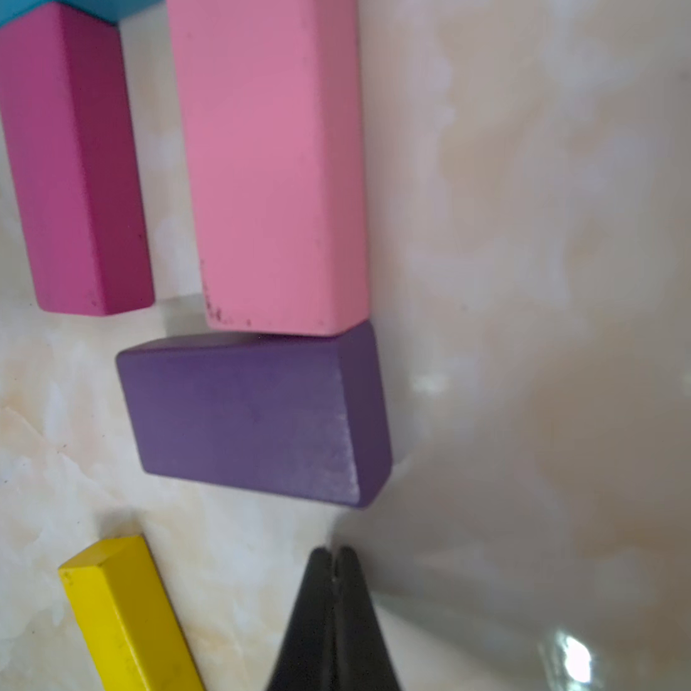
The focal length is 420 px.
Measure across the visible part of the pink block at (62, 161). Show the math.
Actual span ≈ 3.1 cm
Opposite edges: (11, 170), (134, 149)
Span in the image = √((134 − 11)² + (170 − 149)²) = 125 px
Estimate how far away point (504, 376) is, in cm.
7.1
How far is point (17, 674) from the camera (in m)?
0.22
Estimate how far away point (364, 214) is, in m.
0.07
